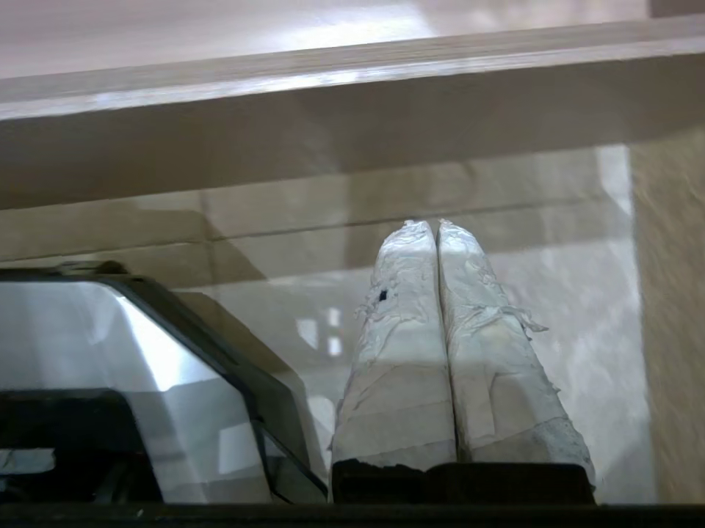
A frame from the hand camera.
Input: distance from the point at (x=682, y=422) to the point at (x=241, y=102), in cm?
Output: ~66.0 centimeters
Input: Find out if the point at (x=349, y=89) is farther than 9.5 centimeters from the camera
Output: yes
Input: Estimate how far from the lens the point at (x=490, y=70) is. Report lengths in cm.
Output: ~17.8 centimeters
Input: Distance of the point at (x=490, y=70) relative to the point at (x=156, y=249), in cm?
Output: ~54.1 centimeters
